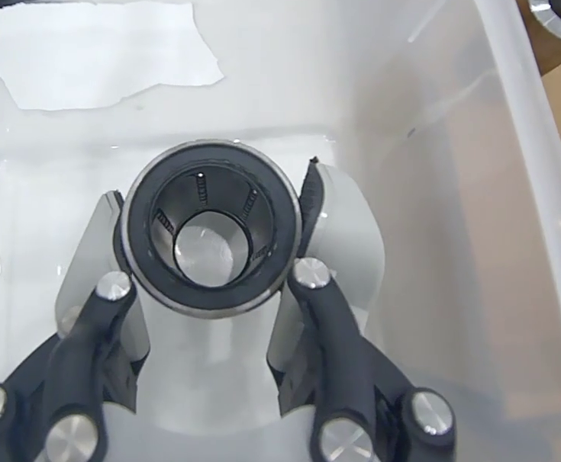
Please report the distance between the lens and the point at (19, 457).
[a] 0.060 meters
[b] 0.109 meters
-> [a]
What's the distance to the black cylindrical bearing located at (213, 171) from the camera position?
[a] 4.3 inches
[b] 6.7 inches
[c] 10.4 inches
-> [a]
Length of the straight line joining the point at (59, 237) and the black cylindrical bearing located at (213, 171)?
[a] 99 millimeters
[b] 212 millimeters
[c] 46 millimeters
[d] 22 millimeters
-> [a]
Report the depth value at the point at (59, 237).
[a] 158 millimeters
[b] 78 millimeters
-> [a]
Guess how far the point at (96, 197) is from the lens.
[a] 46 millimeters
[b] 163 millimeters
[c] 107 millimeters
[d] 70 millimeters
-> [b]
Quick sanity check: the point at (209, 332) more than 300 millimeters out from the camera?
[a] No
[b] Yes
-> [a]
